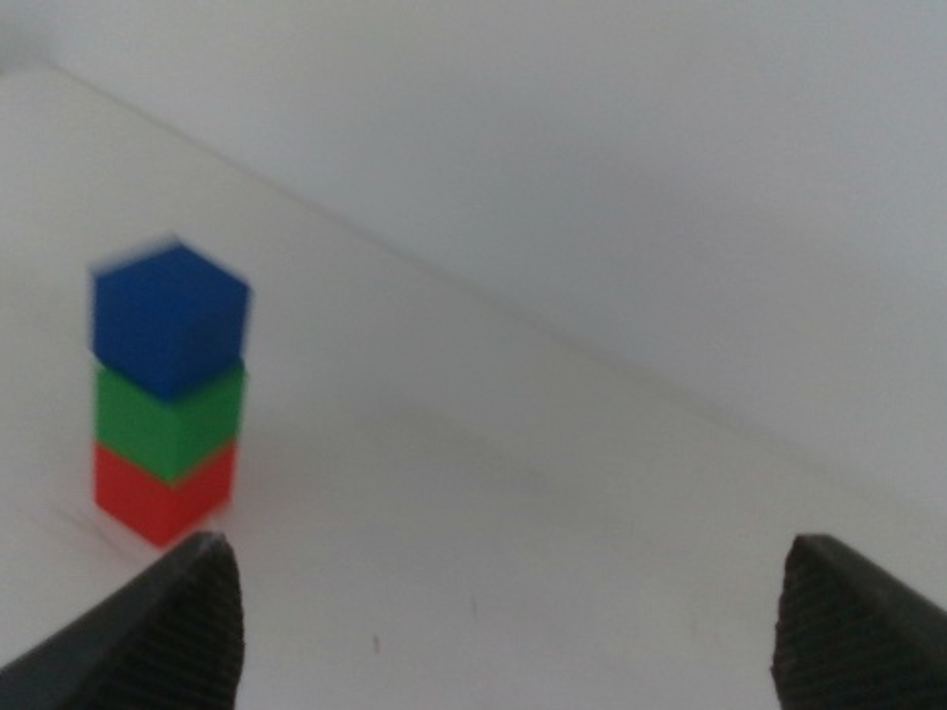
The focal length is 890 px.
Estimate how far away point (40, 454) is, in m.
0.499
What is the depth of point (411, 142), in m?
0.712
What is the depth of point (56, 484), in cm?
48.6
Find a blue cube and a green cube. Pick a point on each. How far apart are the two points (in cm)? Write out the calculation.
Blue cube: pixel (172, 302), depth ≈ 39.3 cm
Green cube: pixel (166, 434), depth ≈ 42.6 cm
Gap in the image plane ≈ 6.3 cm
Depth gap = 42.6 - 39.3 = 3.3 cm
Total distance = √(gap in the image plane² + depth gap²) = √(6.3² + 3.3²) = 7.1 cm
